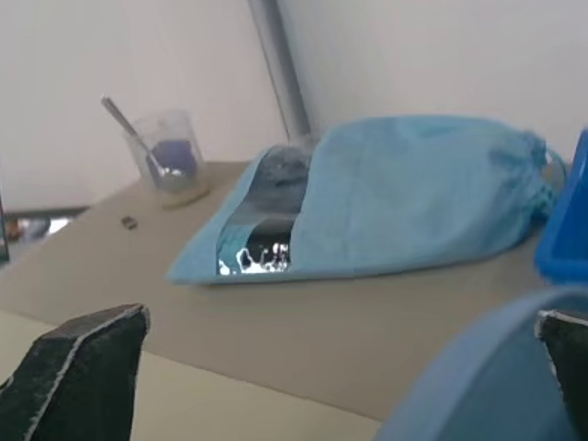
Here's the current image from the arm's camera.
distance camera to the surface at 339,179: 0.557 m.
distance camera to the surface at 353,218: 0.508 m.
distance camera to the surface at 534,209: 0.477 m.
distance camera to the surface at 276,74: 0.951 m.
